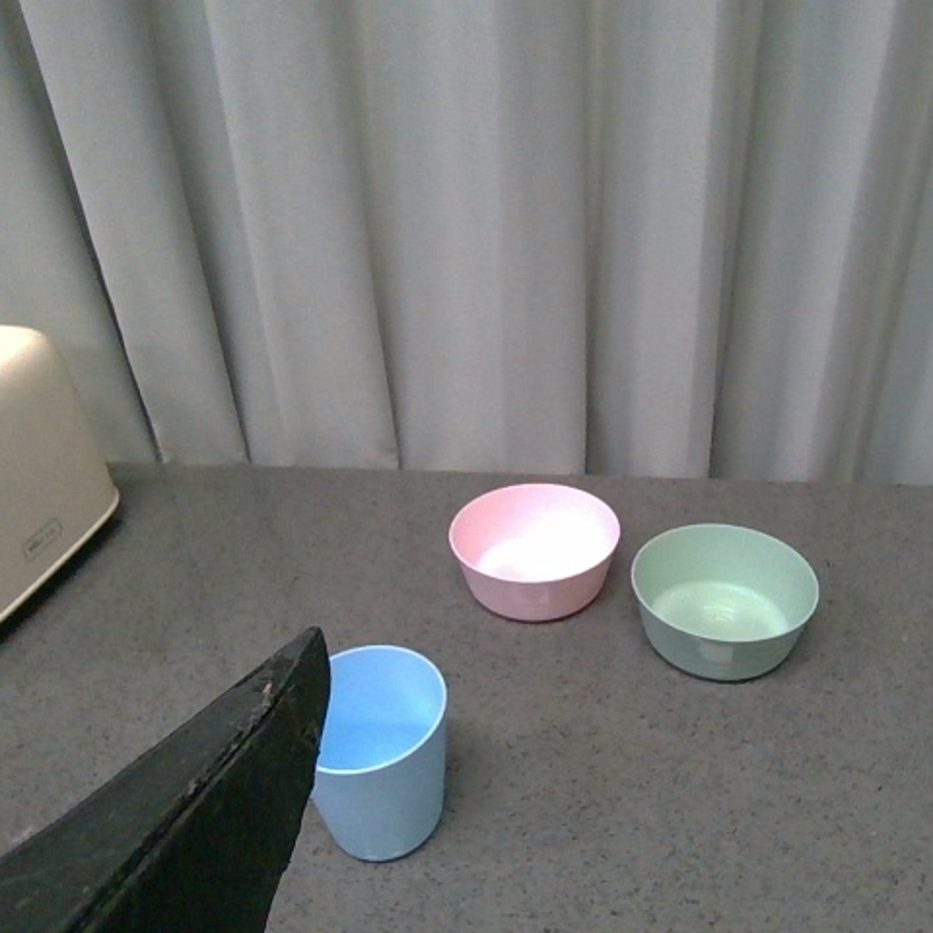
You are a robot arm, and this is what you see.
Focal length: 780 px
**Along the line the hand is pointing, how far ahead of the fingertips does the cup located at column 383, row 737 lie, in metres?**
0.213 metres

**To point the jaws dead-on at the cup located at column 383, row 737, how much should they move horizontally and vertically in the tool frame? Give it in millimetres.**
108 millimetres to the left and 261 millimetres down

